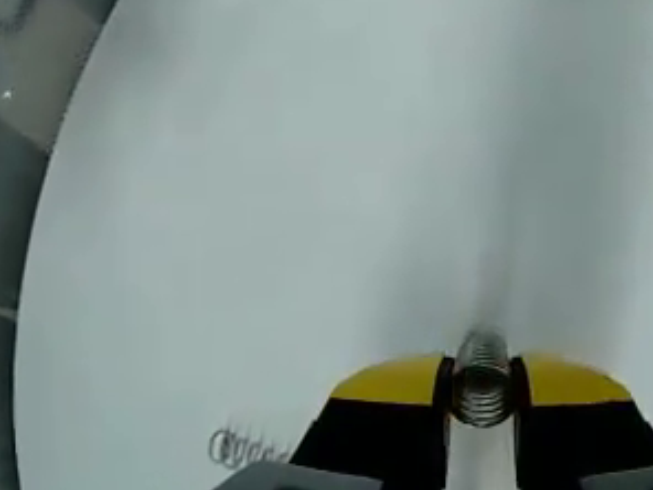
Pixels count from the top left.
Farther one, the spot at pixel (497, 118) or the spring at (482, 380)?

the spot at pixel (497, 118)

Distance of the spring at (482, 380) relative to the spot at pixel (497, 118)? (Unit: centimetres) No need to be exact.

Close to 12cm.

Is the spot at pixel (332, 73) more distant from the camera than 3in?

yes

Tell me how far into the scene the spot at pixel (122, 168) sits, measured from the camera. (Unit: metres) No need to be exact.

About 0.24m.

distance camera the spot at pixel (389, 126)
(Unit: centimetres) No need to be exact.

Depth: 19cm.

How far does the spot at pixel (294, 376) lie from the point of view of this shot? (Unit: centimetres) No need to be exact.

The depth is 19cm.

